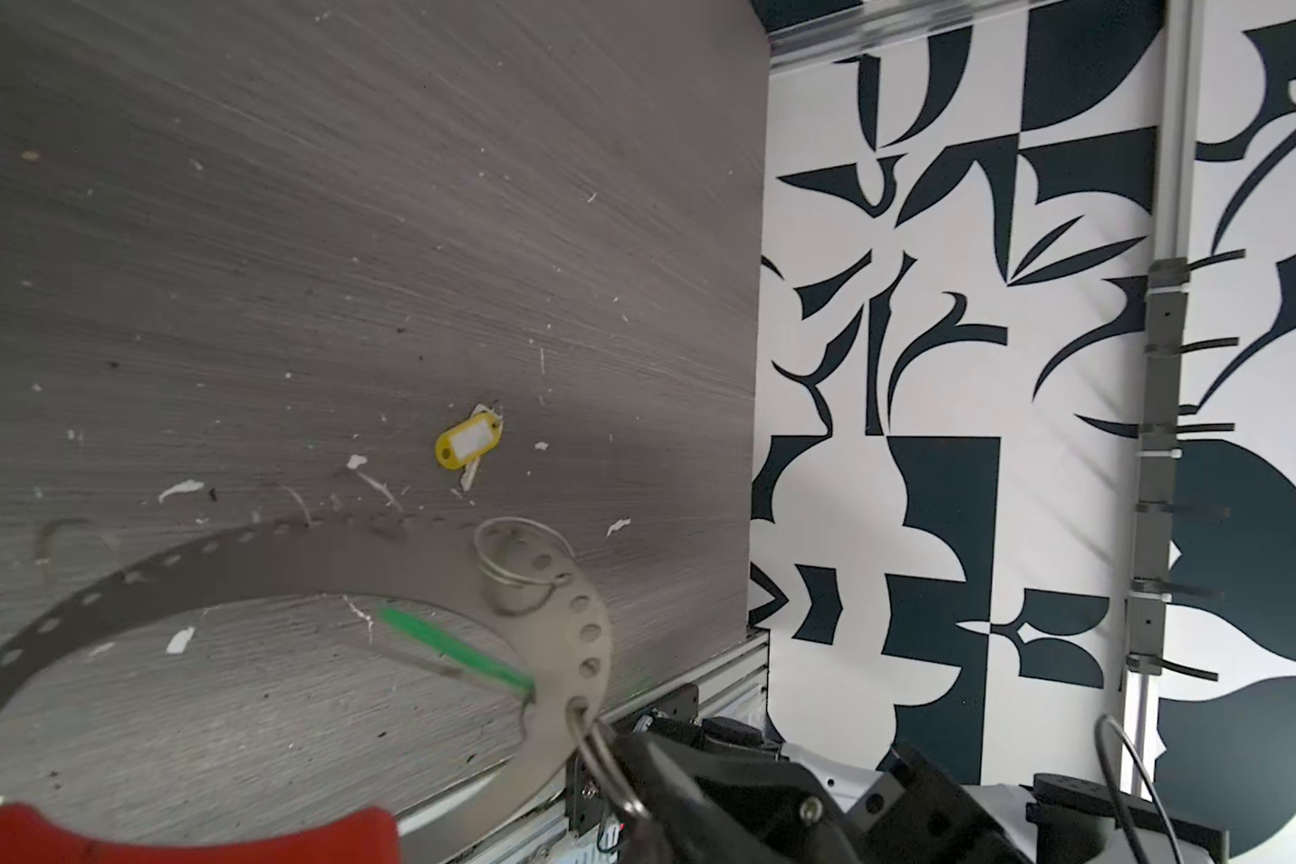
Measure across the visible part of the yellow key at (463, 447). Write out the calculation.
True size ≈ 4.6 cm
Edges: (450, 469), (489, 407)
Size in pixels = sqrt((489 - 450)^2 + (469 - 407)^2) = 73 px
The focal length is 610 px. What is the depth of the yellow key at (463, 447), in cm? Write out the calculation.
Depth = focal length * true size / size in pixels = 610 * 4.6 / 73 = 38.4 cm
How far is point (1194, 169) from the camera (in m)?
0.615
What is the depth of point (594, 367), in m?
0.493
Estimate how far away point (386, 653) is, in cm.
34.2
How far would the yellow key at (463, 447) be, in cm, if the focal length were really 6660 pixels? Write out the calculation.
Depth = focal length * true size / size in pixels = 6660 * 4.6 / 73 = 419.7 cm
